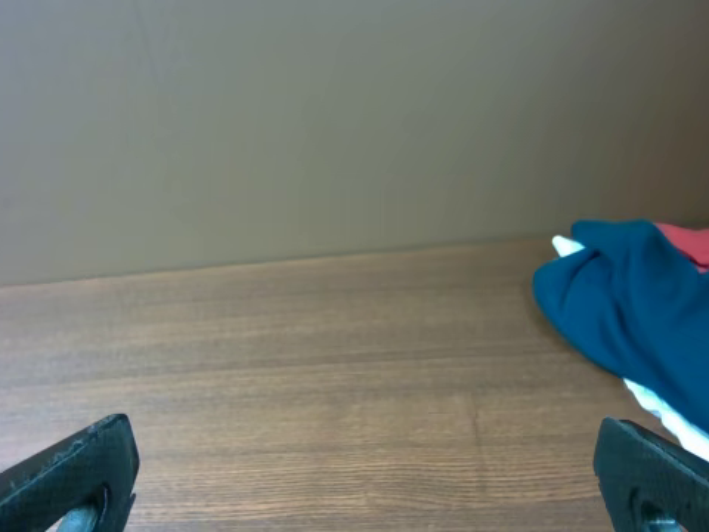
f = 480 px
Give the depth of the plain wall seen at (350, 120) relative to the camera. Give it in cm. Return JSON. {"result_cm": 55.8}
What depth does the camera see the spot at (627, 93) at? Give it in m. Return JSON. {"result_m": 0.536}
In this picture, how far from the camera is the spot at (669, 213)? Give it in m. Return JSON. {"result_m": 0.606}
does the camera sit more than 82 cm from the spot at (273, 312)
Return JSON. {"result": false}
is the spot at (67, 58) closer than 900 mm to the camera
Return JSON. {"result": true}
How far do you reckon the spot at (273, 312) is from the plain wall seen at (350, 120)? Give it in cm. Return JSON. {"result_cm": 23.7}
